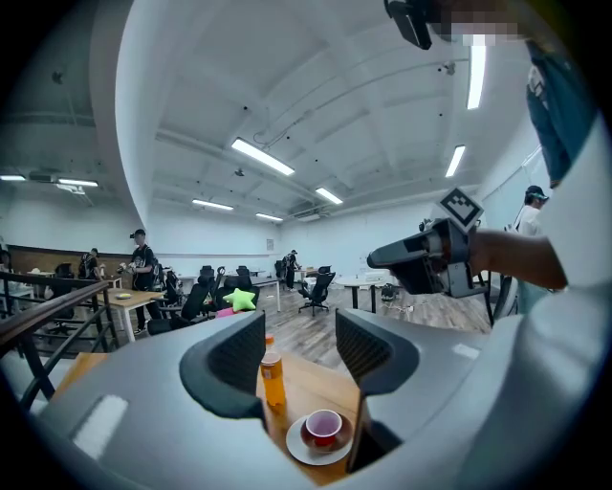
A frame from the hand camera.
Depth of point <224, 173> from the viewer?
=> 3.43 m or so.
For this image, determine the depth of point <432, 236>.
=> Depth: 0.16 m.
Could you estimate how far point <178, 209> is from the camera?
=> Roughly 4.02 m from the viewpoint.
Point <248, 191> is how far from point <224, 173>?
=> Around 1.18 m, point to point.
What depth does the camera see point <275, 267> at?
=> I'd estimate 6.59 m.
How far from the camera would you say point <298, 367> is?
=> 0.48 m from the camera.
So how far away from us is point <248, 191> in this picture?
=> Close to 4.55 m.
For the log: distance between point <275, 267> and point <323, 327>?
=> Estimated: 4.62 m.
